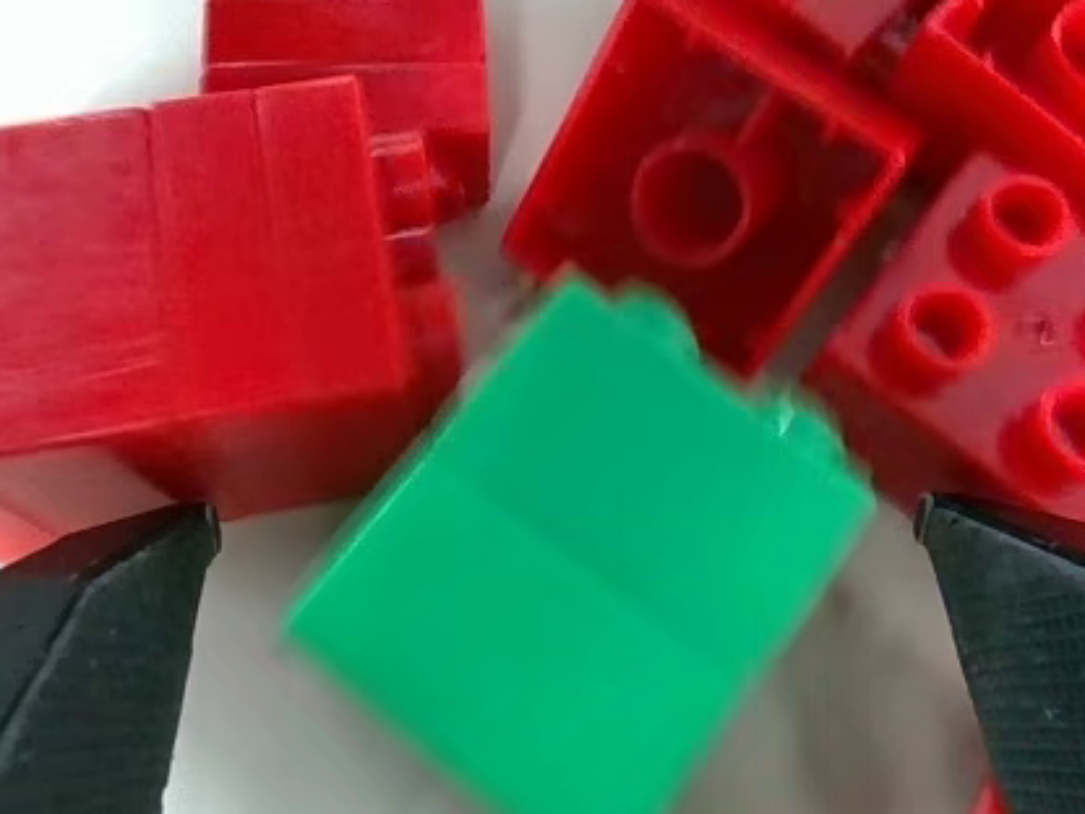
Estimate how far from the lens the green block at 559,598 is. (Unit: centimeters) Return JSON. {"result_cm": 8.5}
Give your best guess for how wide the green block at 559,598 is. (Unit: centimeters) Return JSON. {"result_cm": 3.4}
